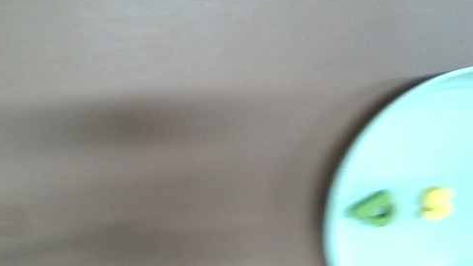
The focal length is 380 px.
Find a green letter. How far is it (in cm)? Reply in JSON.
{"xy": [373, 208], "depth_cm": 27.1}
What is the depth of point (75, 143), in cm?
24.2
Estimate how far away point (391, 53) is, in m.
0.25
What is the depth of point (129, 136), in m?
0.24
